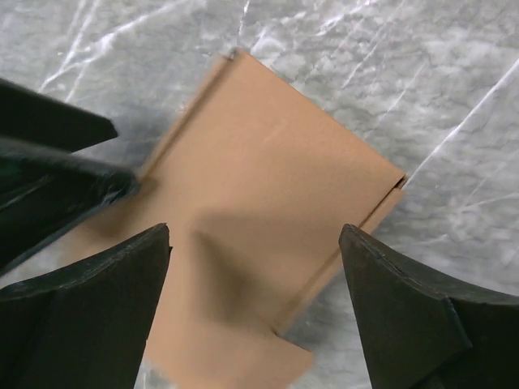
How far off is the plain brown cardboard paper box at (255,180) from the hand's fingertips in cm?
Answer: Approx. 2.9 cm.
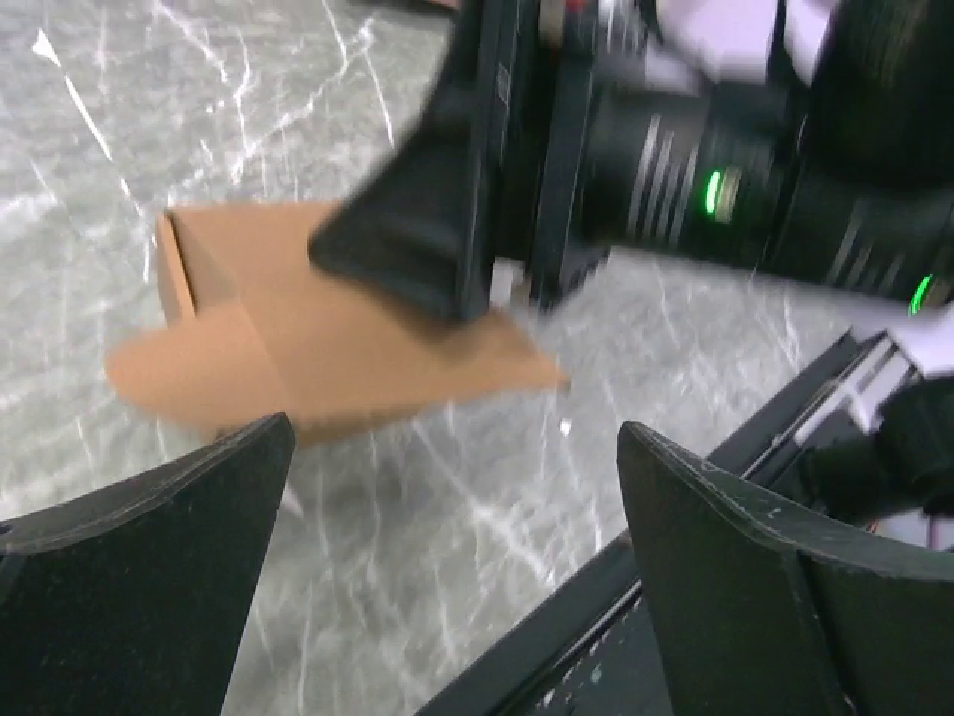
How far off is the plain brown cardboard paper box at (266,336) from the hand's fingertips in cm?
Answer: Approx. 6.9 cm.
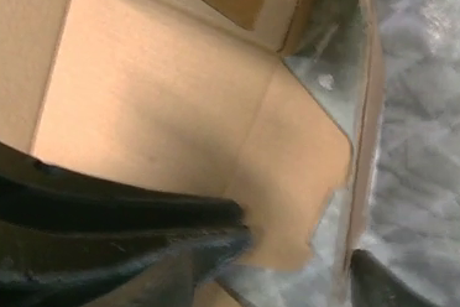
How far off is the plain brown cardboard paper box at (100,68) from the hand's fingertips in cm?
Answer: Approx. 14.0 cm.
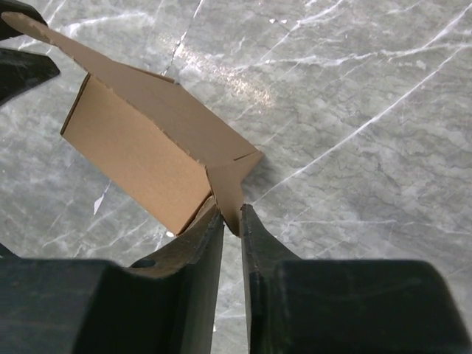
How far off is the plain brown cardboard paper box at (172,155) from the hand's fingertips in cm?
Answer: Approx. 5.4 cm.
